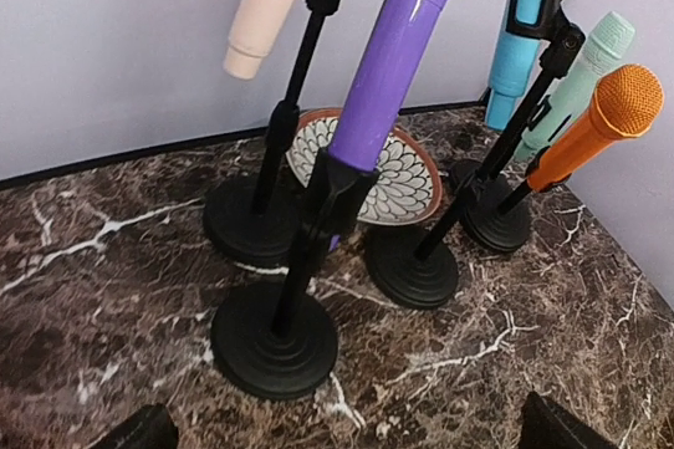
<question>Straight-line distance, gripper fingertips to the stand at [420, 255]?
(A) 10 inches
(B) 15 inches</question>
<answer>(B) 15 inches</answer>
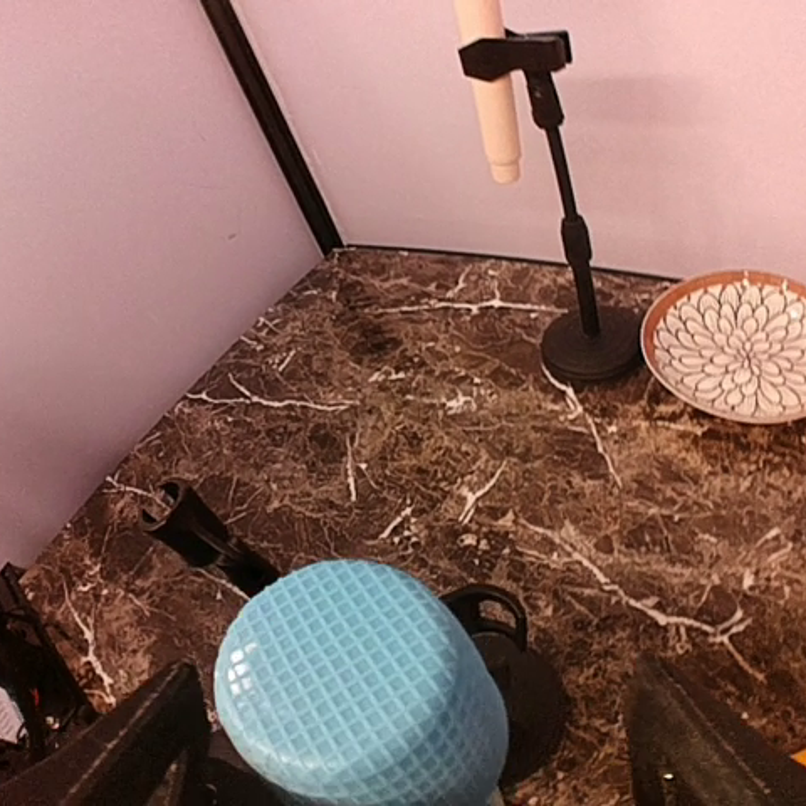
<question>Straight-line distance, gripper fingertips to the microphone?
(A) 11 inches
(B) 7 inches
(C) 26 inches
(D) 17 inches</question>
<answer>(D) 17 inches</answer>
